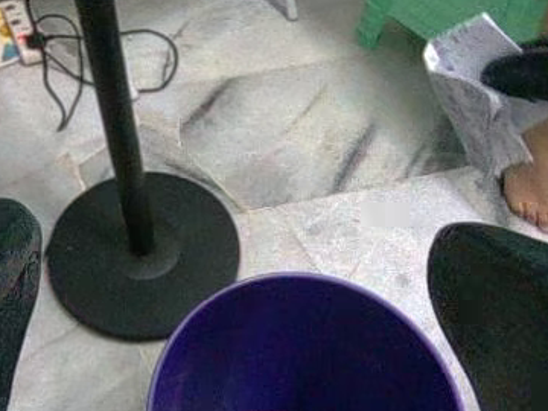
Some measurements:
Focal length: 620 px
Question: The paper at column 472, row 89 and the point at column 146, row 52: how much farther off is the second one? Measure in mm. A rough figure will do. Digits only.
Answer: 837

Question: what depth is the point at column 236, row 197 at
Measure in mm. A rough figure will do. Digits only.
Answer: 998

Question: the point at column 303, row 31 further than 800 mm from cam
(Y/N)
Answer: Y.

Question: Which of the point at column 349, row 104 and the point at column 177, row 212 is at the front, depth-wise?
Answer: point at column 177, row 212

